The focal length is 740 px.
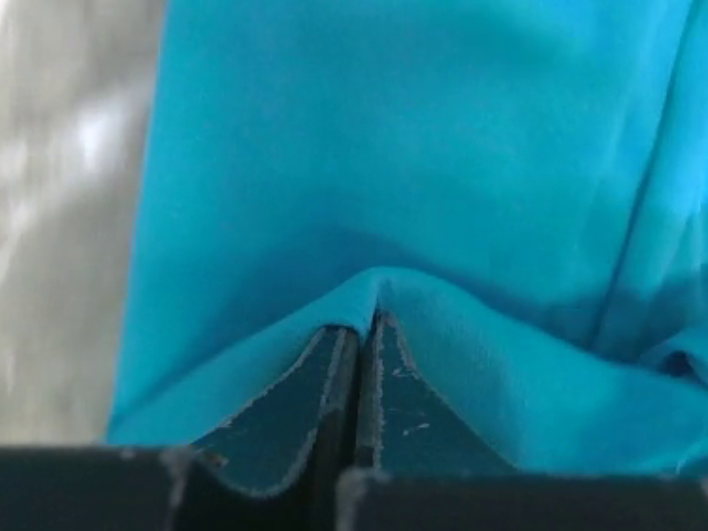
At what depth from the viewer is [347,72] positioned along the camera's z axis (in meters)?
0.177

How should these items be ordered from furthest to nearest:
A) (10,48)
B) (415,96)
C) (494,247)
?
(494,247) → (415,96) → (10,48)

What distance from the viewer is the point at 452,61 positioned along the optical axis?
0.605ft

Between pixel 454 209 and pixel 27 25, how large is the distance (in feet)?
0.364

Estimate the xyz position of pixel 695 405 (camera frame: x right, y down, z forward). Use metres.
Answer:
(0.103, 0.042, 0.216)

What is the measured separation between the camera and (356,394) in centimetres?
10.7

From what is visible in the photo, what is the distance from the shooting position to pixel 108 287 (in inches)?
7.02

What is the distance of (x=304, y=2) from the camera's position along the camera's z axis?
0.167 meters

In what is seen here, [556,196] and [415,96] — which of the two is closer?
[415,96]

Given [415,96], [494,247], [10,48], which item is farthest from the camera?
[494,247]

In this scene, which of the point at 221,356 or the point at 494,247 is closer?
the point at 221,356

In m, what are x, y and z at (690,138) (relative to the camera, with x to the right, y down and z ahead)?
(0.100, -0.038, 0.213)

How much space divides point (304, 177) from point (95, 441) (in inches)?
3.37

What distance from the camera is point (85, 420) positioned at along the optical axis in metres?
0.189

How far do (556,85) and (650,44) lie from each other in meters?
0.031

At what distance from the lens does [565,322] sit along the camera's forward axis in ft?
0.736

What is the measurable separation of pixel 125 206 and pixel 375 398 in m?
0.098

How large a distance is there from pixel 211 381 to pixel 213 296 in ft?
0.068

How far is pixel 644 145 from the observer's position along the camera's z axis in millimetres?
212

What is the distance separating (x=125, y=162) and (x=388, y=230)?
0.223 ft

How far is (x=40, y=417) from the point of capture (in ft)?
0.606

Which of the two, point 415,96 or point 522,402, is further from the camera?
point 522,402

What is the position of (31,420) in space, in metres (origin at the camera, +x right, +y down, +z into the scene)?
(-0.078, 0.038, 0.184)
